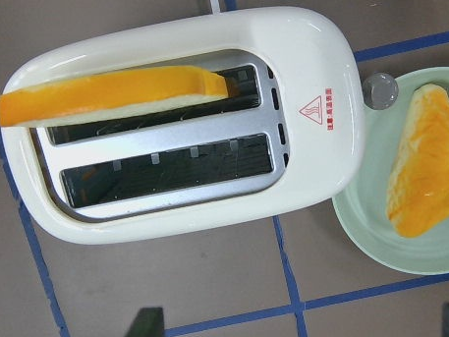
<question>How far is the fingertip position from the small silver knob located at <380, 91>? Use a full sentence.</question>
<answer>Measured at the fingertips, my distance to the small silver knob located at <380, 91> is 17.7 cm.</answer>
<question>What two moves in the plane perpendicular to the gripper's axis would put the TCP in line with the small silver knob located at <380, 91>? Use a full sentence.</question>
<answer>The in-plane displacement from the gripper axis to the small silver knob located at <380, 91> amounts to 6.2 cm right and 7.9 cm up.</answer>
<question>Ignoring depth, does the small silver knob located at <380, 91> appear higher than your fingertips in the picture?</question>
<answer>Yes.</answer>
